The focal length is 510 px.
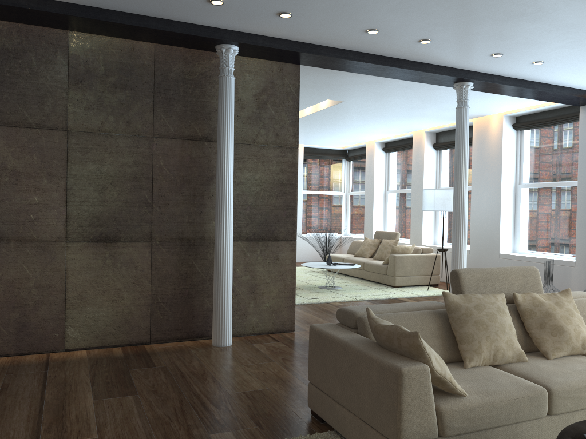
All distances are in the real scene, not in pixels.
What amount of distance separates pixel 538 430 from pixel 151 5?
411cm

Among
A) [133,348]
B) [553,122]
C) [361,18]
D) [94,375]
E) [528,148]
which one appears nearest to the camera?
[94,375]

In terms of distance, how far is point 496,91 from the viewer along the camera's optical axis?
21.2 ft

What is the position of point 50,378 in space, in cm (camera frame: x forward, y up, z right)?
(389, -122, -186)

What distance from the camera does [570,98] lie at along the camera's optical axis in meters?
6.73

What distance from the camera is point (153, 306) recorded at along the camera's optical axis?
492cm

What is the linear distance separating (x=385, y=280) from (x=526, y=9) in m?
5.66

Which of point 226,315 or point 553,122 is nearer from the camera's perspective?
point 226,315

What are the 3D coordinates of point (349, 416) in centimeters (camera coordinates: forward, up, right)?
(280, -109, 31)

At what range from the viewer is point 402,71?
221 inches

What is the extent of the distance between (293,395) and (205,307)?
178 cm

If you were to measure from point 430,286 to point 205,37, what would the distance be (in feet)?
20.7

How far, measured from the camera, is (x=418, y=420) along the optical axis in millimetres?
2437

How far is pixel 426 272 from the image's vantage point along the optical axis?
9.07m

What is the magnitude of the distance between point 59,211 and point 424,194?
228 inches

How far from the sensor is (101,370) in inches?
162

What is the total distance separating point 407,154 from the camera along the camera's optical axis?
1151cm

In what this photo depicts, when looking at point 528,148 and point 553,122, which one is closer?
point 553,122

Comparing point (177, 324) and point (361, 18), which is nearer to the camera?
point (361, 18)

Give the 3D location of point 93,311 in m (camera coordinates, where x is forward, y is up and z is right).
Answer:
(4.70, -0.86, -1.85)

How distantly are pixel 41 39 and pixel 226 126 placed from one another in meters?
1.77

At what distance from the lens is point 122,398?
3518 millimetres

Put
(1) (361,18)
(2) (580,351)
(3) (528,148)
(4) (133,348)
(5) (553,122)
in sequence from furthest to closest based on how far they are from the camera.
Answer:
1. (3) (528,148)
2. (5) (553,122)
3. (4) (133,348)
4. (1) (361,18)
5. (2) (580,351)
